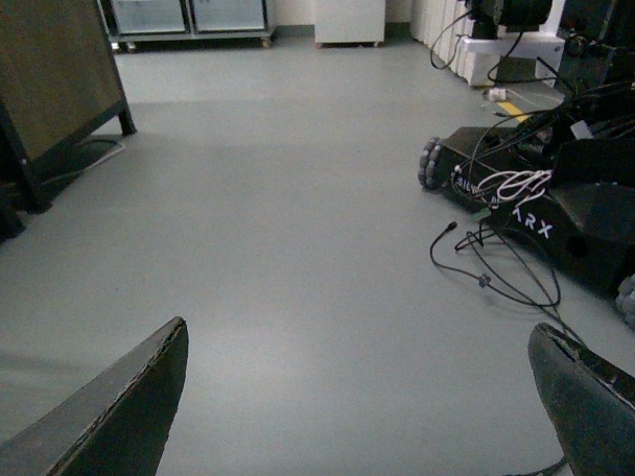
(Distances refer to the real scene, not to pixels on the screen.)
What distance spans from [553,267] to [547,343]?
900 mm

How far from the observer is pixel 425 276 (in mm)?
900

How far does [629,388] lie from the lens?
7.4cm

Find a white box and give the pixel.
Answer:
(349, 13)

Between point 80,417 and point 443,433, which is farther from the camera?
point 443,433

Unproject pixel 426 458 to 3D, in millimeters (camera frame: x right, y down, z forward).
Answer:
(150, 304, 563)

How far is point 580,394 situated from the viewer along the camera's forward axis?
8.2 centimetres

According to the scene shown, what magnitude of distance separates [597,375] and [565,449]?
0.02 metres

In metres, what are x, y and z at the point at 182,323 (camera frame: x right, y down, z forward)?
(-0.032, 0.020, 0.098)

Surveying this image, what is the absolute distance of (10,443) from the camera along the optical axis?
0.06m

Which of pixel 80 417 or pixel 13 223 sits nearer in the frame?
pixel 80 417

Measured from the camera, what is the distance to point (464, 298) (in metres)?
0.83

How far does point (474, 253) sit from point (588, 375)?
937 millimetres

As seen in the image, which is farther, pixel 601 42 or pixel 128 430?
pixel 601 42

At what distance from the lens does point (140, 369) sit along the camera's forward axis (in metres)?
0.08

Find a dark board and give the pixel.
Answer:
[53,80]

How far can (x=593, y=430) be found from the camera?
0.259 ft

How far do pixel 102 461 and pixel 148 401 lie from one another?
1.4 centimetres

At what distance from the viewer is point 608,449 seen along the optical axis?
0.07m
